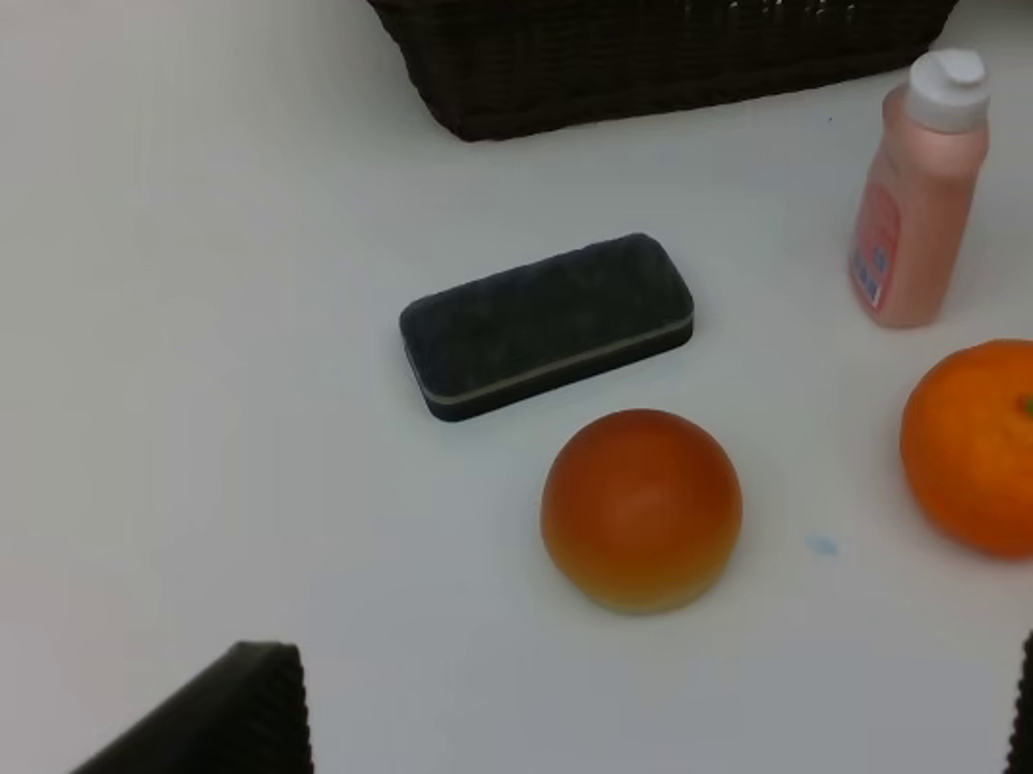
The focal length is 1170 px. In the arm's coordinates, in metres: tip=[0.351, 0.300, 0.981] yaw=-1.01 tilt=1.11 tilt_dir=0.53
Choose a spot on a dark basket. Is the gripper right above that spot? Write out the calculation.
Dark basket: at (658, 31)
Where the gripper would land: below the image
Error right in the image ≈ 0.021 m
Error up in the image ≈ 0.359 m
Image right, in the arm's axes = (cos(yaw), sin(yaw)) = (cos(-1.01), sin(-1.01)) = (0.532, -0.847)
Image up, in the arm's axes = (-sin(yaw), cos(yaw)) = (0.847, 0.532)
Move = error right * image right + error up * image up = 0.021 * (0.532, -0.847) + 0.359 * (0.847, 0.532) = (0.315, 0.173) m
New position = tip + move = (0.351, 0.300) + (0.315, 0.173) = (0.666, 0.473) m
Length of the move = sqrt(0.315^2 + 0.173^2) = 0.359 m
Lined up (within 0.02 m)? 0.359 >= 0.02, so no
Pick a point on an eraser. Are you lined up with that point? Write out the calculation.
Eraser: at (546, 324)
Where the gripper would land: below the image
Error right in the image ≈ -0.019 m
Error up in the image ≈ 0.233 m
Image right, in the arm's axes = (cos(yaw), sin(yaw)) = (cos(-1.01), sin(-1.01)) = (0.532, -0.847)
Image up, in the arm's axes = (-sin(yaw), cos(yaw)) = (0.847, 0.532)
Move = error right * image right + error up * image up = -0.019 * (0.532, -0.847) + 0.233 * (0.847, 0.532) = (0.187, 0.140) m
New position = tip + move = (0.351, 0.300) + (0.187, 0.140) = (0.538, 0.440) m
Length of the move = sqrt(0.187^2 + 0.140^2) = 0.234 m
Lined up (within 0.02 m)? 0.234 >= 0.02, so no
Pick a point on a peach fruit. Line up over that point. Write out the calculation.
Peach fruit: at (639, 506)
Where the gripper would land: below the image
Error right in the image ≈ 0.012 m
Error up in the image ≈ 0.137 m
Image right, in the arm's axes = (cos(yaw), sin(yaw)) = (cos(-1.01), sin(-1.01)) = (0.532, -0.847)
Image up, in the arm's axes = (-sin(yaw), cos(yaw)) = (0.847, 0.532)
Move = error right * image right + error up * image up = 0.012 * (0.532, -0.847) + 0.137 * (0.847, 0.532) = (0.122, 0.063) m
New position = tip + move = (0.351, 0.300) + (0.122, 0.063) = (0.473, 0.363) m
Length of the move = sqrt(0.122^2 + 0.063^2) = 0.137 m
Lined up before the move (within 0.02 m)? 0.137 >= 0.02, so no
